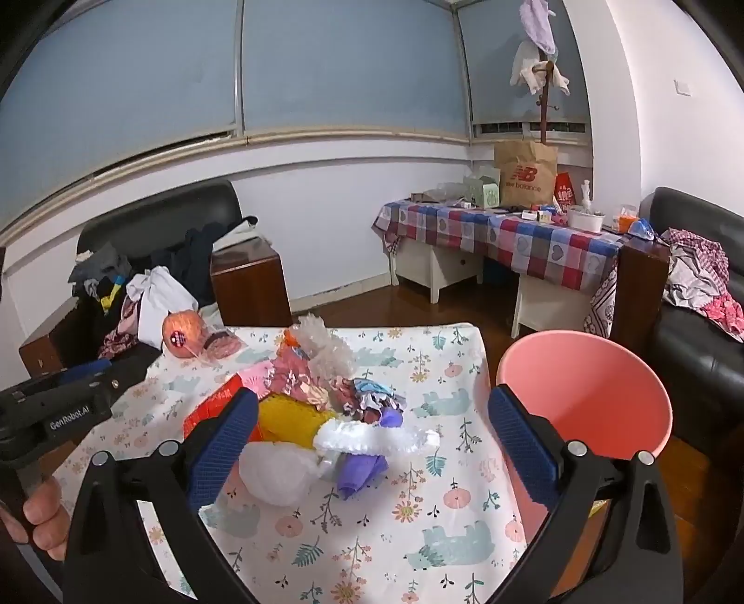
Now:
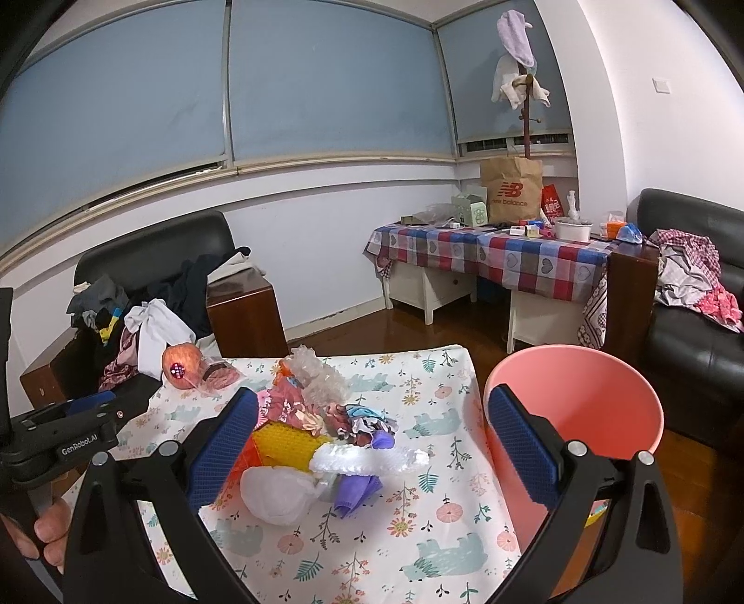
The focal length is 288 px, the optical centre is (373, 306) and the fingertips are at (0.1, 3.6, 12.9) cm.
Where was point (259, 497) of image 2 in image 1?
[259, 475]
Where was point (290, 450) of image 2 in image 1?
[293, 425]
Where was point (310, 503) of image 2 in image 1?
[312, 483]
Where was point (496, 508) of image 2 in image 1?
[505, 496]
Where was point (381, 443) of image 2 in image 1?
[388, 420]
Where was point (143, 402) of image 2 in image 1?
[141, 371]
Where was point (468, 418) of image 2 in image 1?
[478, 400]
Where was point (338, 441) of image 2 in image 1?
[344, 417]
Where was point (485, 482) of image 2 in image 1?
[494, 468]
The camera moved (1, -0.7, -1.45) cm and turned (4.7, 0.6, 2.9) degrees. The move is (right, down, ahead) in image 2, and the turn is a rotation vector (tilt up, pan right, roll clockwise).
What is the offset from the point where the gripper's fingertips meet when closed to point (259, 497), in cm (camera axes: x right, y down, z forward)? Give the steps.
Same point in image 1: (259, 475)
Lens distortion: too large to triangulate
Depth ≈ 19.6 cm
Right of the camera ≈ -10.0 cm
Down from the camera ≈ 16.8 cm
Offset = (right, down, depth) - fingertips = (-10.0, 16.8, 19.6) - (0.1, 3.6, 12.9) = (-10.1, 13.2, 6.7) cm
Would closing now pinch that exact spot? no
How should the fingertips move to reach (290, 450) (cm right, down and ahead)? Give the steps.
Same point in image 1: (293, 425)
Lens distortion: too large to triangulate
Depth ≈ 25.2 cm
Right of the camera ≈ -8.2 cm
Down from the camera ≈ 14.4 cm
Offset = (right, down, depth) - fingertips = (-8.2, 14.4, 25.2) - (0.1, 3.6, 12.9) = (-8.3, 10.8, 12.3) cm
Would closing now pinch that exact spot? no
